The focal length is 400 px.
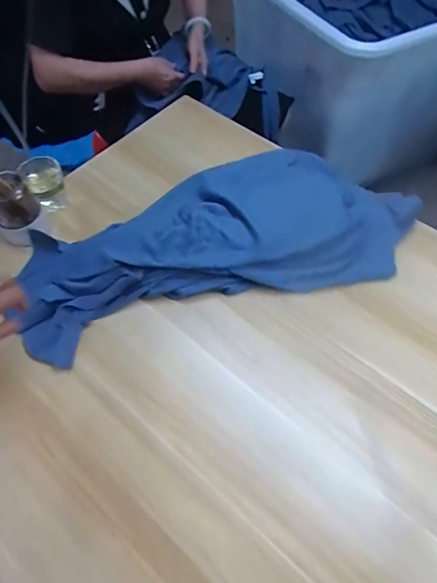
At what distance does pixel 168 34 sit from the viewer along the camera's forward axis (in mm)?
1118

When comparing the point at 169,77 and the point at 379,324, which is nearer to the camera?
the point at 379,324

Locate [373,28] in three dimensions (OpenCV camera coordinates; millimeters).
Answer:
(464, -783, 1189)

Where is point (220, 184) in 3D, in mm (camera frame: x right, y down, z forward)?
(4, -190, 710)

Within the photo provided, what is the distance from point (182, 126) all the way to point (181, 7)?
1.473 ft

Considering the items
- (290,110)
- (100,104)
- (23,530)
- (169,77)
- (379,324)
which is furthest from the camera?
(290,110)

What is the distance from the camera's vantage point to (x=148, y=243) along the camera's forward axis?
64.3 cm

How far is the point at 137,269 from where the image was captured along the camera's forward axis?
2.036ft

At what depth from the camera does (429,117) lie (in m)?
1.456

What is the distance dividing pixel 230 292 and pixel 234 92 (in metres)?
0.739

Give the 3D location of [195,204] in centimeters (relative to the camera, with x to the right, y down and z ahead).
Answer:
(-3.9, -15.2, 69.5)

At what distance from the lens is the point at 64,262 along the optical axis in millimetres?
624

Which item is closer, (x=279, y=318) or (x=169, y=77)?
(x=279, y=318)

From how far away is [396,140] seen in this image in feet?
4.985

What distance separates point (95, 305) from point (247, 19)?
3.892 feet

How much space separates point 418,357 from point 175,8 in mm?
1065

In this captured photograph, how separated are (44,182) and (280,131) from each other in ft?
2.406

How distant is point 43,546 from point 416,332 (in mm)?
632

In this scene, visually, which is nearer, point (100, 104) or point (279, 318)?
point (279, 318)

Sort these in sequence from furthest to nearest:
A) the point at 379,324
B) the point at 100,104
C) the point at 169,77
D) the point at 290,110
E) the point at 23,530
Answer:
the point at 290,110 → the point at 100,104 → the point at 169,77 → the point at 379,324 → the point at 23,530

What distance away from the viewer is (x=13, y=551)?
536 millimetres

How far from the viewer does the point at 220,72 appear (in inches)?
43.65

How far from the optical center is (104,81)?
0.907 m
